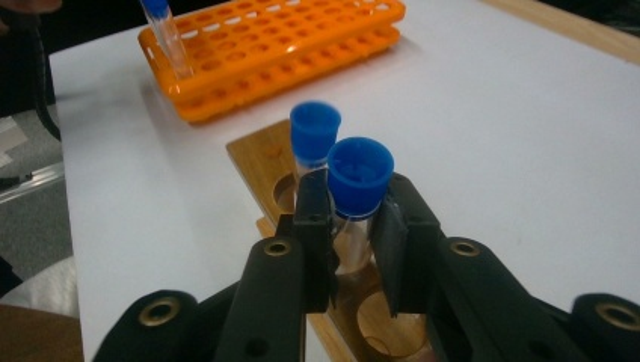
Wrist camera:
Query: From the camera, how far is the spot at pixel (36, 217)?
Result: About 105.6 cm.
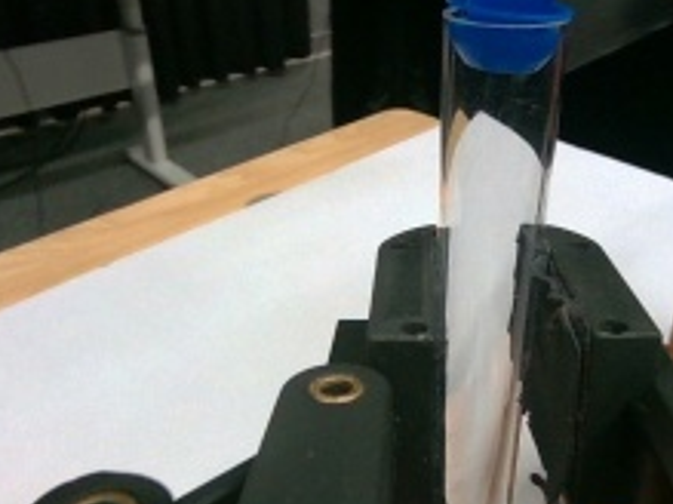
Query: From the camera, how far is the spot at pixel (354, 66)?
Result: About 160.0 cm.
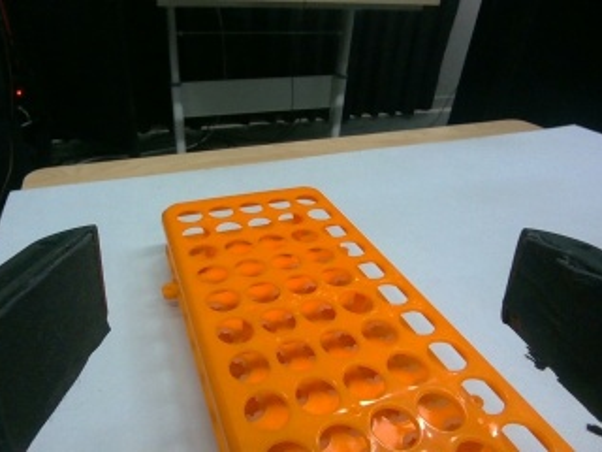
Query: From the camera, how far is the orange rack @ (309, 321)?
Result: About 21.5 cm.
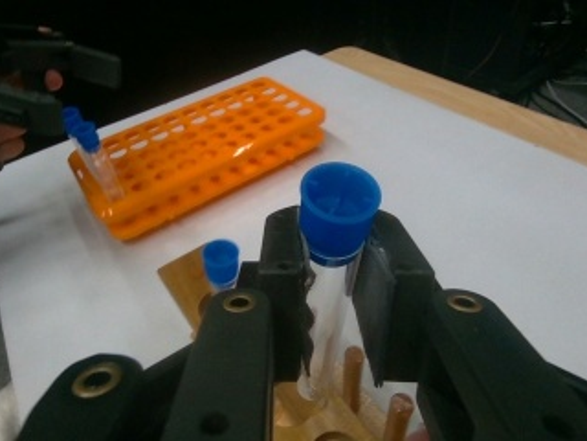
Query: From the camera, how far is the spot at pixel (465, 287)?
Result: About 29.8 cm.
